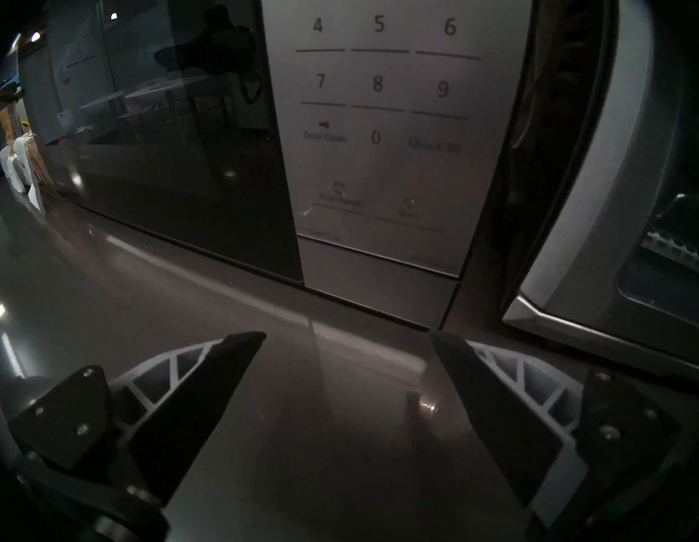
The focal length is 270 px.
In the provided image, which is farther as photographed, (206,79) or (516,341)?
(516,341)

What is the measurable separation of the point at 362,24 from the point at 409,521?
0.183 metres

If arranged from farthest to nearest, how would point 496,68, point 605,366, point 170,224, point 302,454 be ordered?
point 170,224
point 605,366
point 302,454
point 496,68

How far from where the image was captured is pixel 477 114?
0.075m

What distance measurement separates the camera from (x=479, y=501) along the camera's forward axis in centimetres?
10.2

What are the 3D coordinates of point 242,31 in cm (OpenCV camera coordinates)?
(-3.9, -8.7, 8.2)

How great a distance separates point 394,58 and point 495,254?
18.2 cm

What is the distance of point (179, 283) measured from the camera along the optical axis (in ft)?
0.642

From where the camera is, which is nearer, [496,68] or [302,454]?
[496,68]

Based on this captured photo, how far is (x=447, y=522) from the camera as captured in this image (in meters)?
0.097

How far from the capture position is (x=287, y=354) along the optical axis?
6.14 inches

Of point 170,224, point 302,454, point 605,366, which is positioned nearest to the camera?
point 302,454

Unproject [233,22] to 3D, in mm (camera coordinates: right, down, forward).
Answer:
(-42, -91, 81)

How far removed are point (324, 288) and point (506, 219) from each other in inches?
5.71

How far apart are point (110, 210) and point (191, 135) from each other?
0.186 m

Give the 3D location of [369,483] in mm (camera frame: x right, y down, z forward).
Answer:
(9, 94, 110)

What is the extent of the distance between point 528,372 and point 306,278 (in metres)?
0.123

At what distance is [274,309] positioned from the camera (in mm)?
179

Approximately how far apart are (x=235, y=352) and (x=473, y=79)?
0.385 feet

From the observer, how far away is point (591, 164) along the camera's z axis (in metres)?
0.073

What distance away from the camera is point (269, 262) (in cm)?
17.2

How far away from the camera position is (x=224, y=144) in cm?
12.2

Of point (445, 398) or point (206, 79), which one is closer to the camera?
point (206, 79)
